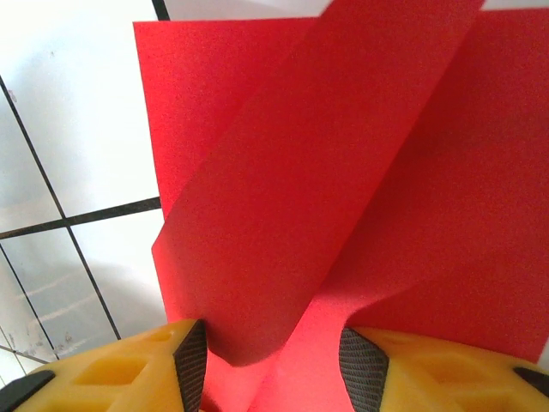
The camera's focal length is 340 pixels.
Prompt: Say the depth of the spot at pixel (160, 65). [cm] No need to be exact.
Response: It's roughly 8 cm from the lens.

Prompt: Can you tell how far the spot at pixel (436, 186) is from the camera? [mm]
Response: Looks like 62 mm.

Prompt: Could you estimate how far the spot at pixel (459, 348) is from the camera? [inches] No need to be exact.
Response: 3 in or so.

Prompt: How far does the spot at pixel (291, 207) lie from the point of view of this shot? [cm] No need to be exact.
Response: About 7 cm.

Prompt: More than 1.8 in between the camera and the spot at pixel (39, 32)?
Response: yes

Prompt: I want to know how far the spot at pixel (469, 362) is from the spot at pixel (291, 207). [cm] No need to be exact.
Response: Around 5 cm, point to point.

